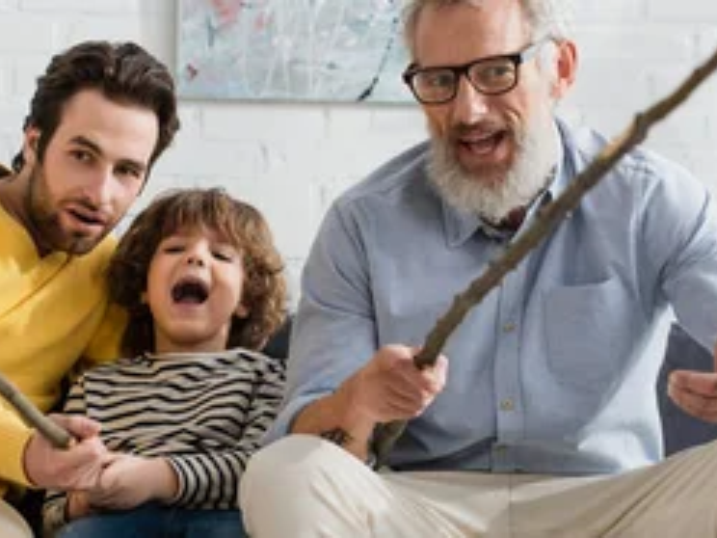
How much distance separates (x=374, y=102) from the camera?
3.33m

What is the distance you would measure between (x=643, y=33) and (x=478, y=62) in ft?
6.62

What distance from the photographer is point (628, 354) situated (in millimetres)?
1553

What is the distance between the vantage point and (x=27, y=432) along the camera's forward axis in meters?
1.48

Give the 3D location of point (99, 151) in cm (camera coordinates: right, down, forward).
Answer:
(-27, -12, 174)

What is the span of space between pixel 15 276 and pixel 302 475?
69 cm

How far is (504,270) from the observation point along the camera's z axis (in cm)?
41

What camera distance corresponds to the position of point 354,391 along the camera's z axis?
1.21 m

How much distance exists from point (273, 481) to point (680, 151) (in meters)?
2.32

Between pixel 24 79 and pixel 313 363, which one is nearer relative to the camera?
pixel 313 363

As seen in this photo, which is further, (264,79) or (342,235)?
(264,79)

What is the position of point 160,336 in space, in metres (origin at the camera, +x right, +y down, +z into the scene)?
(-0.22, 0.07, 1.82)

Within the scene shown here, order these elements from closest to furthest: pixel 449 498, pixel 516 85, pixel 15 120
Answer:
pixel 449 498 < pixel 516 85 < pixel 15 120

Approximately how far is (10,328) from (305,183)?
5.25ft

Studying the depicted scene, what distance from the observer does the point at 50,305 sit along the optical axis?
1.78 meters

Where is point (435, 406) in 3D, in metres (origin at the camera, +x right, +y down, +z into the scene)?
(0.07, 0.13, 1.56)

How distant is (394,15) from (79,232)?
164 cm

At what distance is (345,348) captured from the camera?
153 cm

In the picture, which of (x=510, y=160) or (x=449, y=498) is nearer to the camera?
(x=449, y=498)

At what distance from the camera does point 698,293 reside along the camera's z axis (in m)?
1.53

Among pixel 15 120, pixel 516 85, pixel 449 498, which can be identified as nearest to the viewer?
pixel 449 498

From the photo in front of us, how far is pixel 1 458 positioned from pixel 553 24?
0.64m

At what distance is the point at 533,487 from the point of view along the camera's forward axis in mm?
1258
